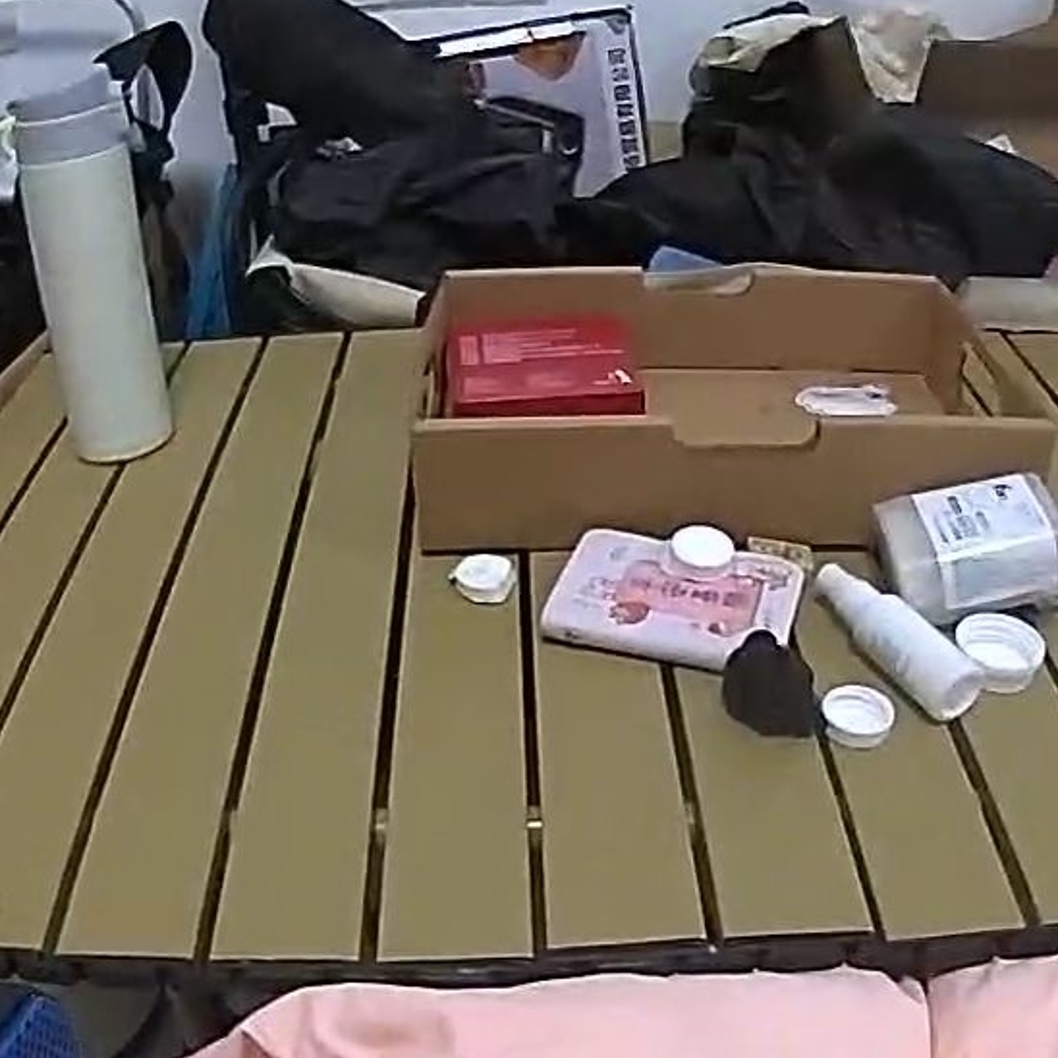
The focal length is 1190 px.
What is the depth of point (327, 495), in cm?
61.5
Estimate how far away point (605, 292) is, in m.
0.689
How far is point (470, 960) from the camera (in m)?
0.383
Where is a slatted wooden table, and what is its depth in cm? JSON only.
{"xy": [240, 755], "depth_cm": 46.4}
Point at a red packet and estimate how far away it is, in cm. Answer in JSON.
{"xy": [543, 369], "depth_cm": 63.8}
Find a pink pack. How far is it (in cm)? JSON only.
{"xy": [665, 595], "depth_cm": 51.2}
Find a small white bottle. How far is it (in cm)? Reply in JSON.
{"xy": [900, 640], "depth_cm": 48.4}
